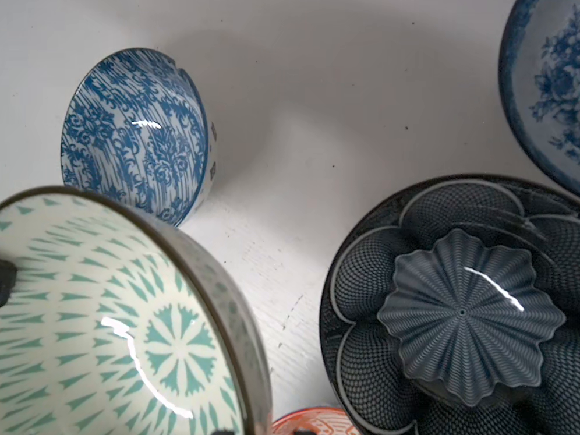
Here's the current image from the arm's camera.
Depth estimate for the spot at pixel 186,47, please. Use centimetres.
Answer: 29.2
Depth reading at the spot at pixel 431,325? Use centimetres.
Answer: 19.2
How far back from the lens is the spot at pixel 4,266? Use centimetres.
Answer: 11.5
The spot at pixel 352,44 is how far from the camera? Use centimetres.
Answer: 25.4
